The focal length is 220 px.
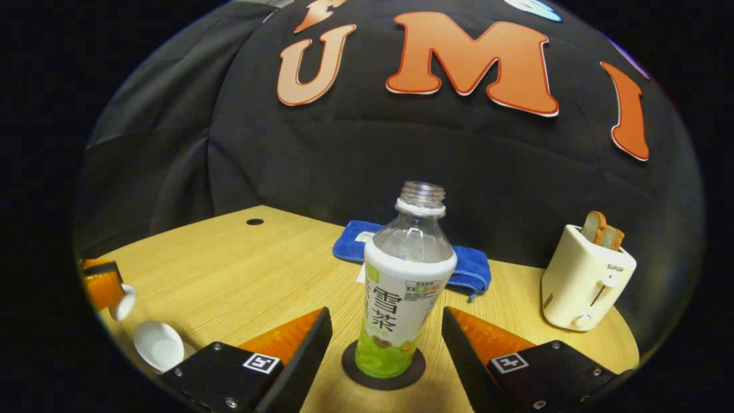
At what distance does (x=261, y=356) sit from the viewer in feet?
0.21

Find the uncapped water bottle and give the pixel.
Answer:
(403, 302)

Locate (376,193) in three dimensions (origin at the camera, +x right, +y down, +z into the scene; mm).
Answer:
(21, -31, 463)

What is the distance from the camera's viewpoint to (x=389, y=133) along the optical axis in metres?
0.41

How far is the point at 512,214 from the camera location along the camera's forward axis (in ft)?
1.10

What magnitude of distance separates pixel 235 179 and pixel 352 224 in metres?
0.43

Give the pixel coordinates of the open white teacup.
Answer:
[157,345]

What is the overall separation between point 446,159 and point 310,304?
1.153 ft

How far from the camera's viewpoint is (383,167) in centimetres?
43.4

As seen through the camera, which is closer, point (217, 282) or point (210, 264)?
point (217, 282)

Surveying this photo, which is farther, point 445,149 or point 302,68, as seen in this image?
point 302,68

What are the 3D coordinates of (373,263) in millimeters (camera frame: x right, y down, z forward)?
(3, 32, 104)

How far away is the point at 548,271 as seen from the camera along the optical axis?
274mm

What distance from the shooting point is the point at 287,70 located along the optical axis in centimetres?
48.1

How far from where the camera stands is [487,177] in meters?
0.34

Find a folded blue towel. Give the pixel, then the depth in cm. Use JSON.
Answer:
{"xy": [470, 269], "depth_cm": 28.3}

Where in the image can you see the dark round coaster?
[386,384]

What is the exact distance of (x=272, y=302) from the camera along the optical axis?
24.2 centimetres

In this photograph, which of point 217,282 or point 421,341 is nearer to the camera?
point 421,341

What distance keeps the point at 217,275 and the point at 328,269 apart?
0.653 feet

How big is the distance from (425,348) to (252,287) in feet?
0.83

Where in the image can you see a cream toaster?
[587,282]
